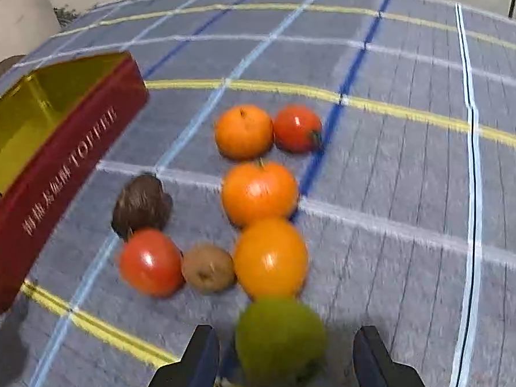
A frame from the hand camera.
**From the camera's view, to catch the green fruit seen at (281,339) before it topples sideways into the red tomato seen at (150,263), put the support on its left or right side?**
left

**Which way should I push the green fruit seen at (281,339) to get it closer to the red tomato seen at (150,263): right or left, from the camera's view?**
left

